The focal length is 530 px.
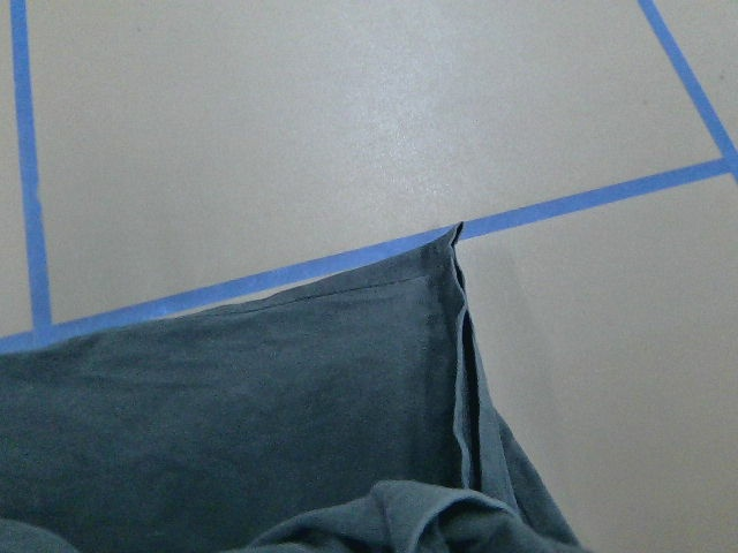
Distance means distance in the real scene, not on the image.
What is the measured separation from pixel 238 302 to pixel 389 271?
0.081 m

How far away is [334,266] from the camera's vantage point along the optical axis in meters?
0.285

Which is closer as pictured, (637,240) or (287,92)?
(637,240)

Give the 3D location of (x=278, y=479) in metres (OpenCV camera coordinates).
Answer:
(-0.046, 0.103, 0.269)

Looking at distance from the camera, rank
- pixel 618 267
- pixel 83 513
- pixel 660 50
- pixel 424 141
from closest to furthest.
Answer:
pixel 83 513 → pixel 618 267 → pixel 424 141 → pixel 660 50

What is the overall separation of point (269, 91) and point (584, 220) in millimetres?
199

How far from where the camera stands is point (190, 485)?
0.265 metres

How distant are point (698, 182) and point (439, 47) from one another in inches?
6.80

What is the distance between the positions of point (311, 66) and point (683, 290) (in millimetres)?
249

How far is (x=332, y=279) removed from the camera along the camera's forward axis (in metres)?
0.283

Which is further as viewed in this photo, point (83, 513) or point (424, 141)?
point (424, 141)

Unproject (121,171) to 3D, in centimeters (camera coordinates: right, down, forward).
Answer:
(-14.2, -5.9, 30.4)

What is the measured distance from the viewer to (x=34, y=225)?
0.292 meters

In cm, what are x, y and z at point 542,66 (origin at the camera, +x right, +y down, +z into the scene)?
(10.7, -13.0, 33.1)

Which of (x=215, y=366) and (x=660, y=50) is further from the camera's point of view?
(x=660, y=50)

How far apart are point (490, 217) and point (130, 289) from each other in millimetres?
197

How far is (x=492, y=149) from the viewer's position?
0.311 meters

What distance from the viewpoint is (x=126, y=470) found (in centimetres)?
26.6

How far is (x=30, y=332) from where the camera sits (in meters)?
0.271

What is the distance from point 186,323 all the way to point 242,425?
6.1cm

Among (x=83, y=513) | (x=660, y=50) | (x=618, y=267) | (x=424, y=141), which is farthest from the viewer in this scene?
(x=660, y=50)

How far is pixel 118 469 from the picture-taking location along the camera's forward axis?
0.871 ft

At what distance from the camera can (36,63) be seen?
0.329 metres
